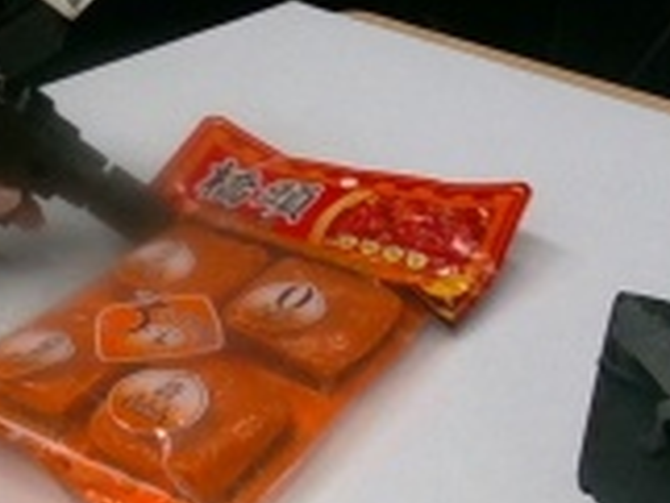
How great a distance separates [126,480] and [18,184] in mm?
152

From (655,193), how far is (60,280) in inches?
11.70

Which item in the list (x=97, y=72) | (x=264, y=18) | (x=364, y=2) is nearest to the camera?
(x=97, y=72)

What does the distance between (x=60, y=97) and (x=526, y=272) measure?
1.160 ft

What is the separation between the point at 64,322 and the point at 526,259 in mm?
213

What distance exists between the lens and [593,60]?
1.663m

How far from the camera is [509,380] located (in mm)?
371

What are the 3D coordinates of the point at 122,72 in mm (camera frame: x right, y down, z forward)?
(-155, -132, 655)

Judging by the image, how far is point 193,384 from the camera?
0.351 m

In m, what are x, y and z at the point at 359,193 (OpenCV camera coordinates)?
(0.010, -0.029, 0.463)

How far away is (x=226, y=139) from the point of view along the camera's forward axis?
0.513 m

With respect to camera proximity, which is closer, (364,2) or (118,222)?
(118,222)

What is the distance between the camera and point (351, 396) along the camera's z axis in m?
0.357

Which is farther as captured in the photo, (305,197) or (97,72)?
(97,72)

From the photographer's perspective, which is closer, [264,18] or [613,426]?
[613,426]

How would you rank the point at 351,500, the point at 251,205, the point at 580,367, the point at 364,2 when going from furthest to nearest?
the point at 364,2 → the point at 251,205 → the point at 580,367 → the point at 351,500

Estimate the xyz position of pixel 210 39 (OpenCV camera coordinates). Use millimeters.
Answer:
(-98, -164, 703)

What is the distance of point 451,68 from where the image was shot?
0.636 meters

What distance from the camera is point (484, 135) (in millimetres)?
549

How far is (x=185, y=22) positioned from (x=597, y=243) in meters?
1.169

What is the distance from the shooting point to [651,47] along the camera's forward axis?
5.468 feet

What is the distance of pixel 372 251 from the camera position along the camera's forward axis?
42.6cm

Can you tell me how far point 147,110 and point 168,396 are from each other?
30.1 cm
